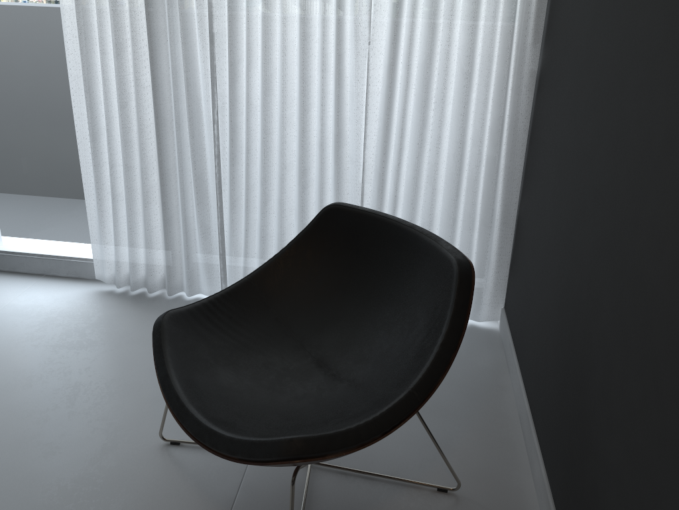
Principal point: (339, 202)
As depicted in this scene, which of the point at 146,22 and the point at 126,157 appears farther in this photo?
the point at 126,157

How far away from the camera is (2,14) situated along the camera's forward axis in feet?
8.11

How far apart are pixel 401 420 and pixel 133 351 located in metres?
1.32

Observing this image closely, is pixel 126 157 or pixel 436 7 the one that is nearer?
pixel 436 7

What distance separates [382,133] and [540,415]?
1.14 metres

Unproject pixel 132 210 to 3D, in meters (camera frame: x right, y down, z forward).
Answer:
(-0.90, 0.04, 2.55)

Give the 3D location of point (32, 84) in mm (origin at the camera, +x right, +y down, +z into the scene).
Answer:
(-1344, -515, 2561)

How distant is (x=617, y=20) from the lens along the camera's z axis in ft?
4.41

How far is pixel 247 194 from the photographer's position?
8.04 ft

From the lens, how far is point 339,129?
2.28 meters

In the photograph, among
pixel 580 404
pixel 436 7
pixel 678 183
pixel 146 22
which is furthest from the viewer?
pixel 146 22

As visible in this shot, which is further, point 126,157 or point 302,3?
point 126,157

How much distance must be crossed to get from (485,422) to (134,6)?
1.99 meters

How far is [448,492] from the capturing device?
170 cm

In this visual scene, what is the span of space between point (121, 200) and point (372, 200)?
3.65 feet

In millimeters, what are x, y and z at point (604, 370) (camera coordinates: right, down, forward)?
(568, 360, 1255)

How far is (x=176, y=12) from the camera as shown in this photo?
227cm

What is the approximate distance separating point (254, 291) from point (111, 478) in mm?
672

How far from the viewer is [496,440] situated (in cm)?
189

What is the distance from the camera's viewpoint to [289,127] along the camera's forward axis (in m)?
2.36

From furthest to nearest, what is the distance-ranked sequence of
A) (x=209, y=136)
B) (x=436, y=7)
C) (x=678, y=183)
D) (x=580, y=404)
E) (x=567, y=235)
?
(x=209, y=136)
(x=436, y=7)
(x=567, y=235)
(x=580, y=404)
(x=678, y=183)

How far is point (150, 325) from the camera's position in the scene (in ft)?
8.07

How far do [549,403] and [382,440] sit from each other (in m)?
0.54
